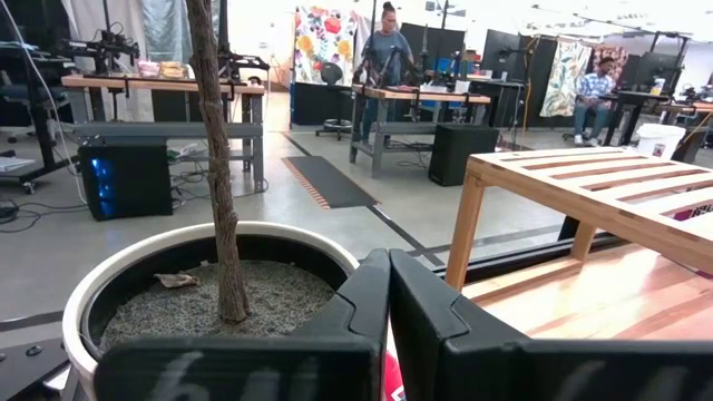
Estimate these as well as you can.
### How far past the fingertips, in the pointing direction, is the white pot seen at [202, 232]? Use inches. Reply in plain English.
In the gripper's forward direction, the gap from the tips to the white pot seen at [202, 232] measures 7.2 inches.

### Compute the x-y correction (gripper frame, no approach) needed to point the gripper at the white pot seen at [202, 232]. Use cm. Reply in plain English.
The alignment correction needed for the white pot seen at [202, 232] in the end effector's frame is 14.4 centimeters left and 7.1 centimeters down.

